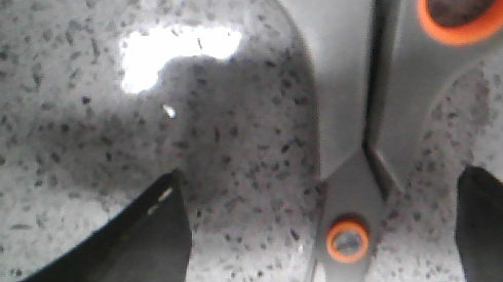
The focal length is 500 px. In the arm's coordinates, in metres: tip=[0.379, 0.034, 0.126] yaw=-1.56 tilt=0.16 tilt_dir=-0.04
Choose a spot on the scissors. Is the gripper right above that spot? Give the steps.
Scissors: at (378, 83)
Where the gripper would land: (326, 193)
Offset right in the picture ≈ 0.012 m
Offset up in the picture ≈ 0.028 m
Picture right, in the arm's axes = (cos(yaw), sin(yaw)) = (cos(-1.56), sin(-1.56)) = (0.011, -1.000)
Picture up, in the arm's axes = (-sin(yaw), cos(yaw)) = (1.000, 0.011)
Move = offset right × picture right + offset up × picture up = 0.012 × (0.011, -1.000) + 0.028 × (1.000, 0.011) = (0.028, -0.012) m
Target = tip + move = (0.379, 0.034) + (0.028, -0.012) = (0.407, 0.022) m
Distance to move = √(0.028² + (-0.012)²) = 0.030 m
Lined up (within 0.02 m)? 0.030 ≥ 0.02, so no
